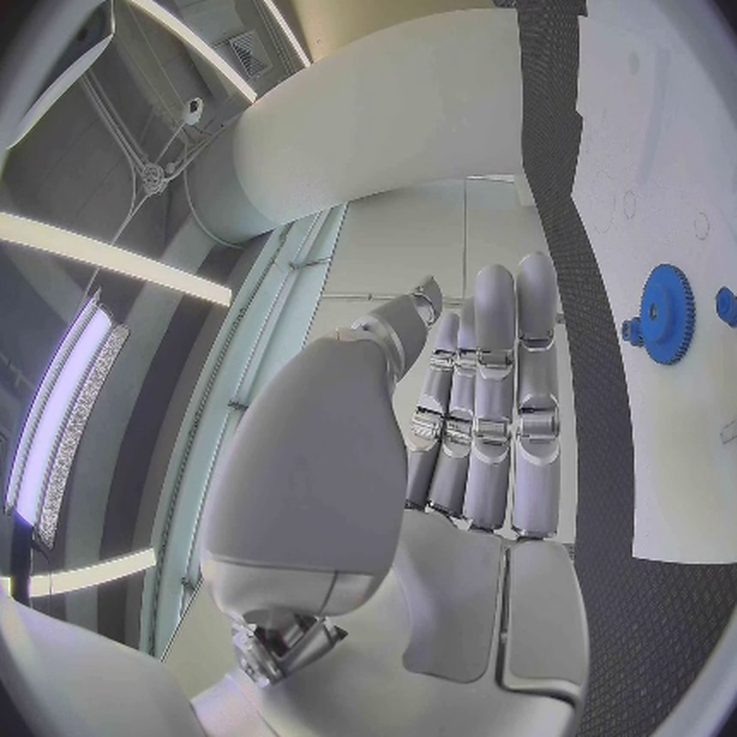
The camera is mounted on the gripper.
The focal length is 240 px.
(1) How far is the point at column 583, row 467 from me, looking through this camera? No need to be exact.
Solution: Somewhere near 9 inches.
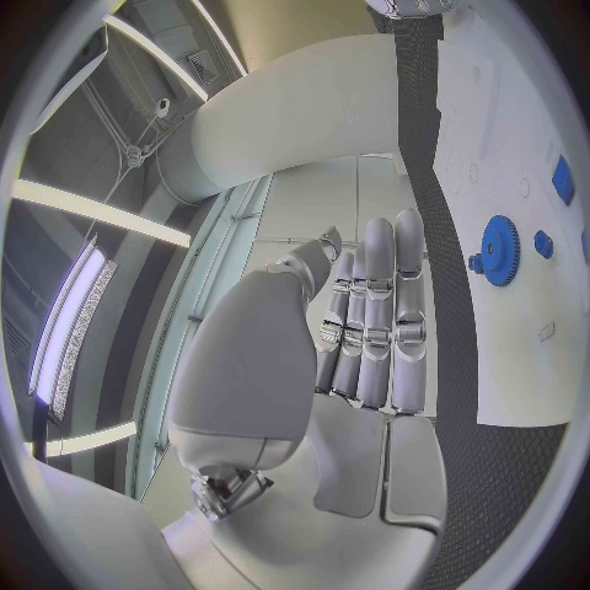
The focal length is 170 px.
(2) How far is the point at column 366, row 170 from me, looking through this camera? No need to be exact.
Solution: Somewhere near 52 inches.
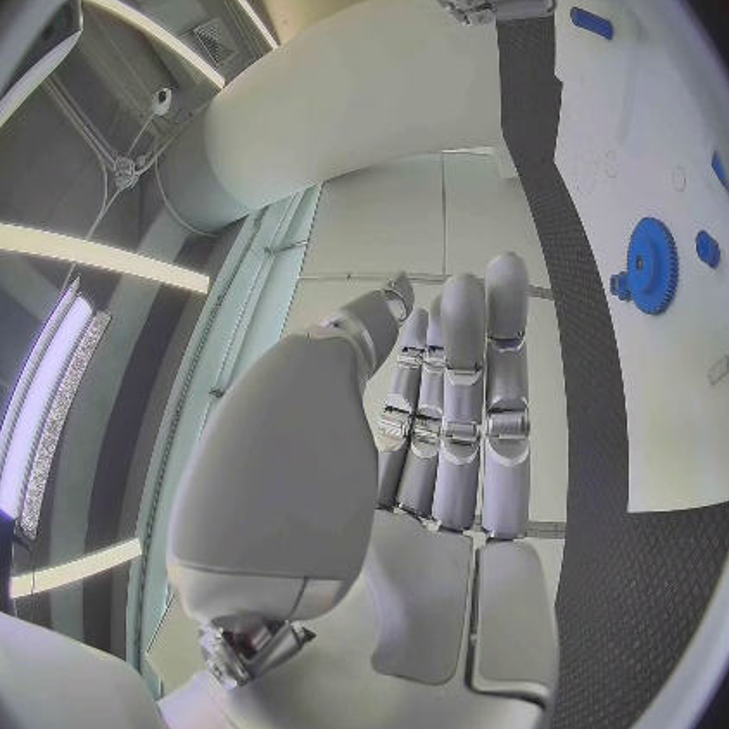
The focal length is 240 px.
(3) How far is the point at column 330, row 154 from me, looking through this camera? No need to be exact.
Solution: Somewhere near 43 inches.
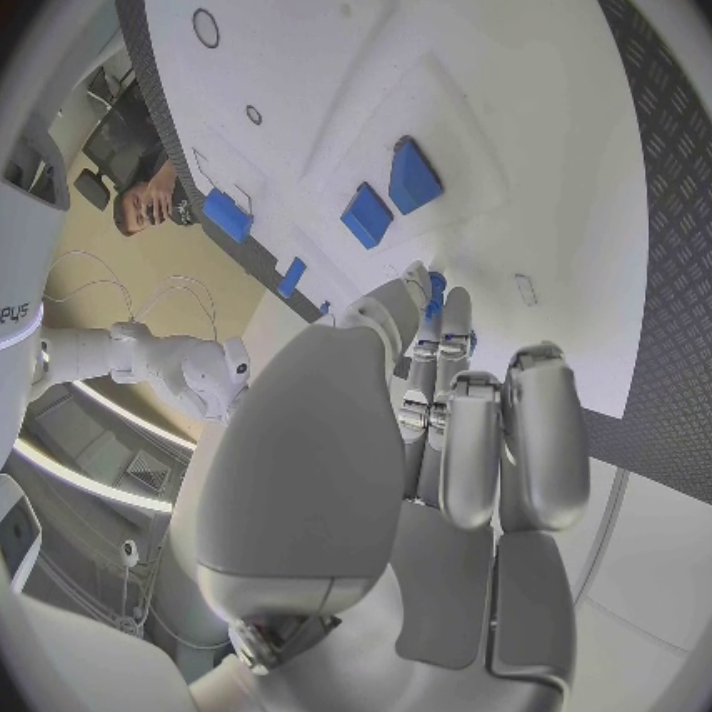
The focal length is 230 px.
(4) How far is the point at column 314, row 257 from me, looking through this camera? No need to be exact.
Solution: Somewhere near 9 inches.
